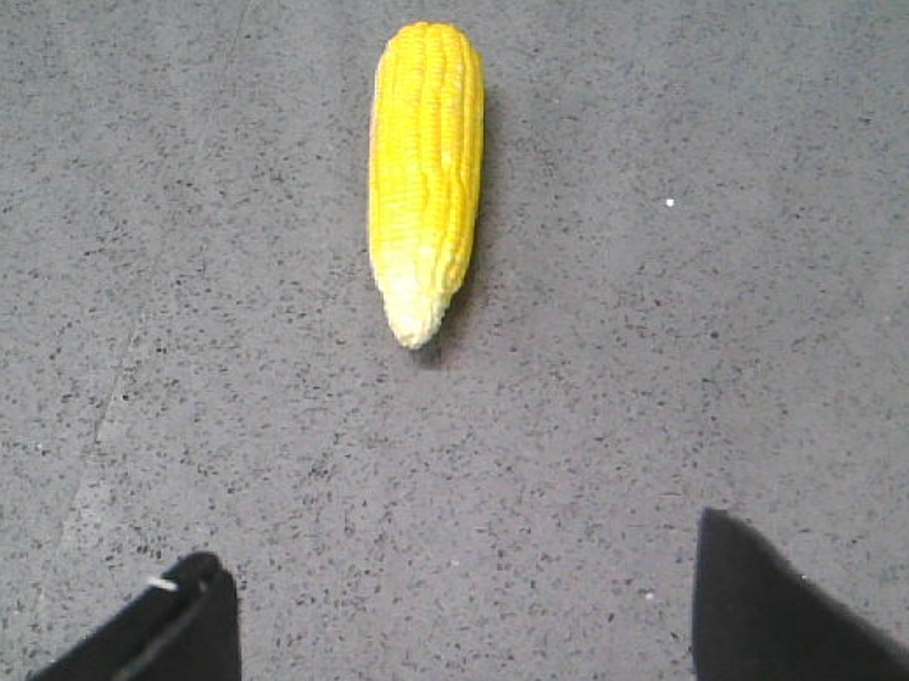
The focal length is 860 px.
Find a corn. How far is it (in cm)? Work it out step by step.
Position in the image: (428, 112)
Edges: (370, 182), (478, 188)
Size in the image = sqrt((478 - 370)^2 + (188 - 182)^2) = 108 px
Real size: about 4.5 cm
Distance = focal length * real size / size in the image = 860 * 4.5 / 108 = 35.8 cm
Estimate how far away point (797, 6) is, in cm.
50.8
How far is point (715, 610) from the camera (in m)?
0.109
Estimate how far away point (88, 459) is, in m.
0.314
